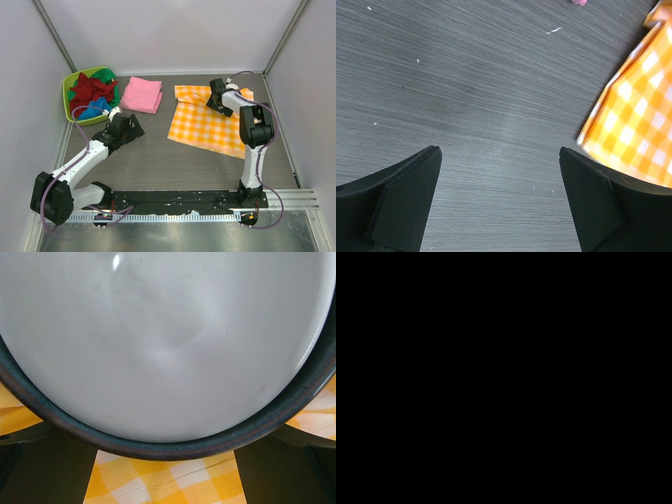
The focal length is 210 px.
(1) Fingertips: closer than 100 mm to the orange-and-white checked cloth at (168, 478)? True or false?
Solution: true
